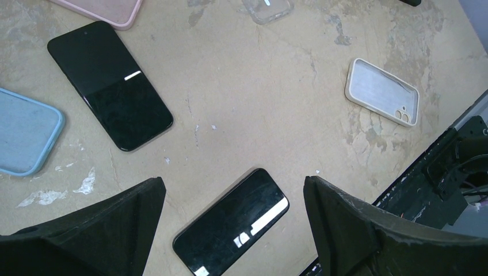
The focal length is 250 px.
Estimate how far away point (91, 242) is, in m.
0.08
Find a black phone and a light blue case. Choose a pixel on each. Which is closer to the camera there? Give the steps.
Black phone: at (231, 224), depth ≈ 30.6 cm
Light blue case: at (23, 132), depth ≈ 24.9 cm
Depths: 24.9 < 30.6
Answer: light blue case
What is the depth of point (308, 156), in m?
0.36
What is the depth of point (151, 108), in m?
0.29
